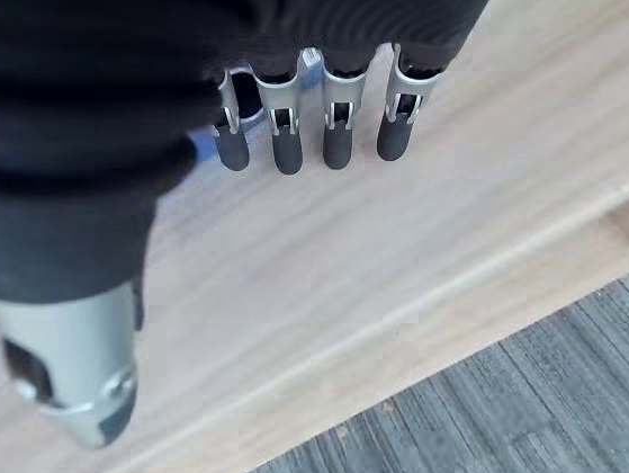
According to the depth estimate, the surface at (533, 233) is 13 cm from the camera.
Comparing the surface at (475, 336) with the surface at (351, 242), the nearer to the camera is the surface at (351, 242).
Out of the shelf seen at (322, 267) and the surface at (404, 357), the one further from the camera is the surface at (404, 357).
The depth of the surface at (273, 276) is 17 cm.
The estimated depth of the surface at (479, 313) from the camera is 48 cm.
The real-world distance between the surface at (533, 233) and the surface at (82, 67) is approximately 14 cm.
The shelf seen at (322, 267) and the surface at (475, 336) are 40 cm apart.
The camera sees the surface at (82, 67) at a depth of 5 cm.
